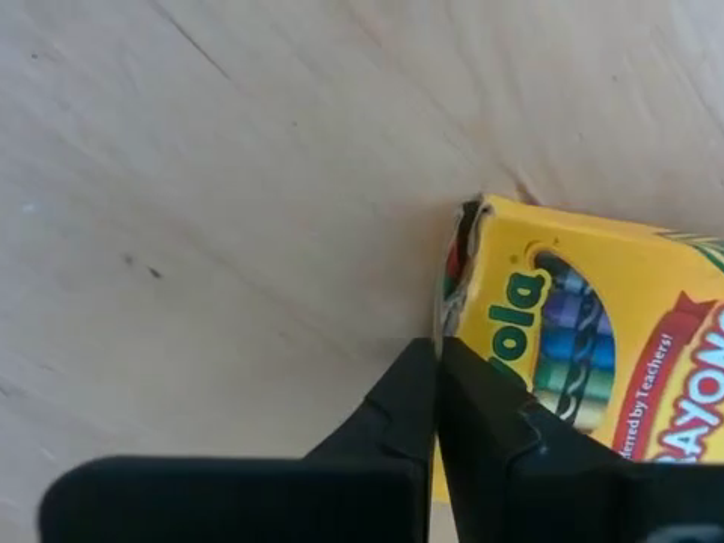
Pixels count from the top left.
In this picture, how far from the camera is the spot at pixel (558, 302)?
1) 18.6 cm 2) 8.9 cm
2
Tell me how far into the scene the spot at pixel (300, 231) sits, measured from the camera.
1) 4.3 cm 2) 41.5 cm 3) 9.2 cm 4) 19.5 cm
3
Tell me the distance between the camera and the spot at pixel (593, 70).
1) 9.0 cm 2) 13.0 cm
1
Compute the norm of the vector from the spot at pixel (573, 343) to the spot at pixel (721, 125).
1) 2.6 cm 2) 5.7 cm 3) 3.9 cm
2
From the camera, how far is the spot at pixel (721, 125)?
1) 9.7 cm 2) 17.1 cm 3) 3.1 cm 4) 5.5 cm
1
